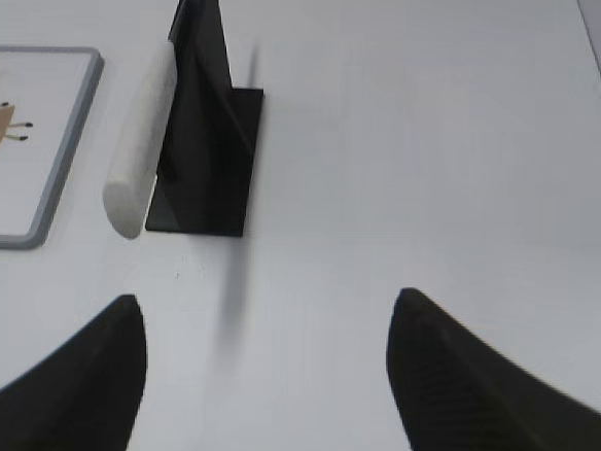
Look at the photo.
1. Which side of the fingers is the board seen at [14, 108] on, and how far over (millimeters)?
left by 227
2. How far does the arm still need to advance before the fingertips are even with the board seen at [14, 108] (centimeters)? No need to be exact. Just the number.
38
